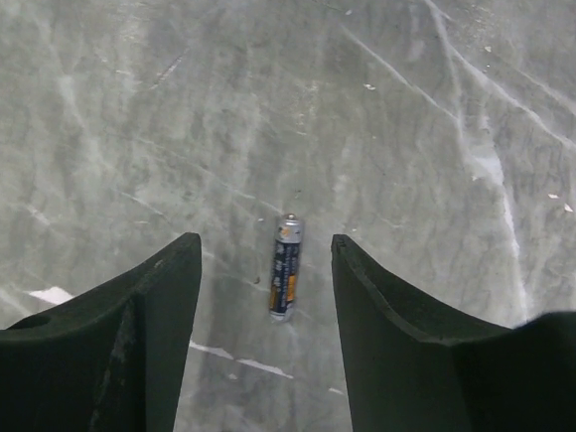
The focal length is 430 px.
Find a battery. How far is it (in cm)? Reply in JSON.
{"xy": [291, 225], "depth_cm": 16.8}
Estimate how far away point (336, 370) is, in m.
0.18
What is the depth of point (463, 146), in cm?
17.5
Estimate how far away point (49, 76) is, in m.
0.17
